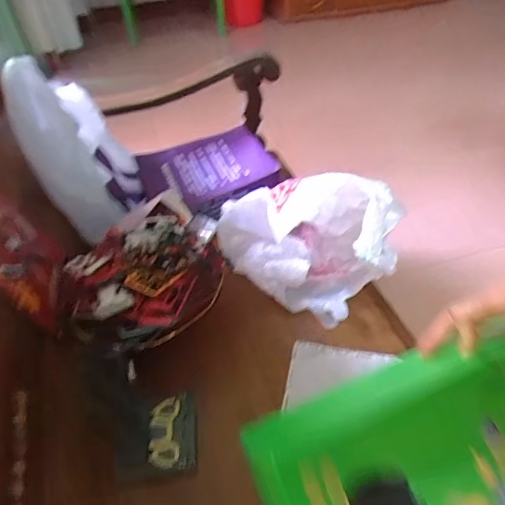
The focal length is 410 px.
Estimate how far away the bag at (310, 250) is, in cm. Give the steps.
Endpoints: (221, 249), (395, 250)
Physical size ≈ 28.5 cm
Size in pixels = √((395 − 221)² + (250 − 249)²) = 174 px
Distance = focal length × physical size / size in pixels = 410 × 28.5 / 174 = 67.2 cm
